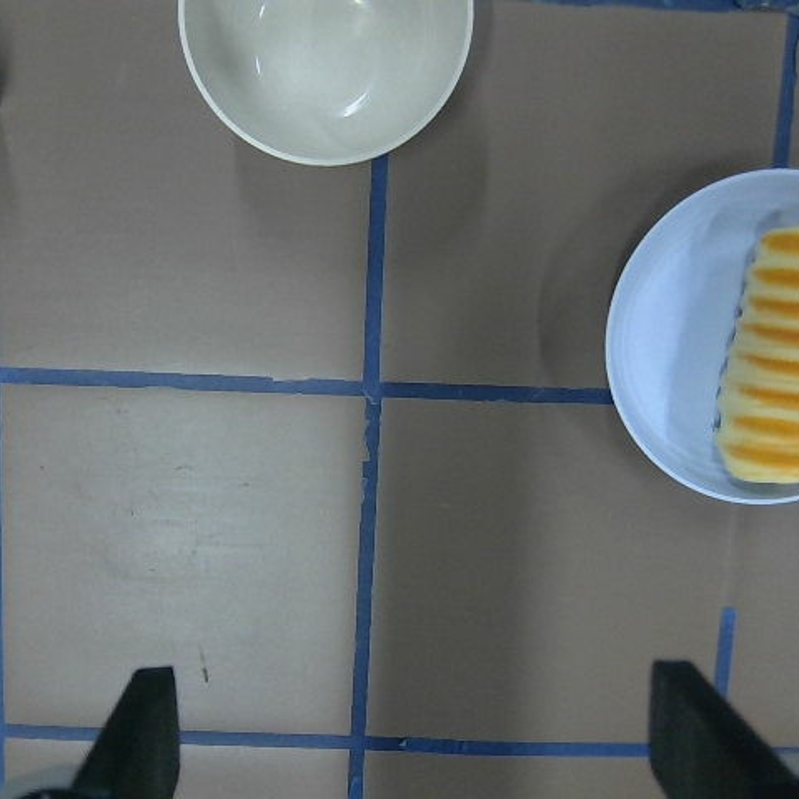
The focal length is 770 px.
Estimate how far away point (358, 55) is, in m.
0.453
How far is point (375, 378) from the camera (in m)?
0.487
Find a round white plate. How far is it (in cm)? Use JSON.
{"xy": [671, 320], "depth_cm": 48.2}
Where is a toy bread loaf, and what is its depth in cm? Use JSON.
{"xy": [779, 392], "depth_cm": 44.7}
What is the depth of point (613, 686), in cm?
51.4
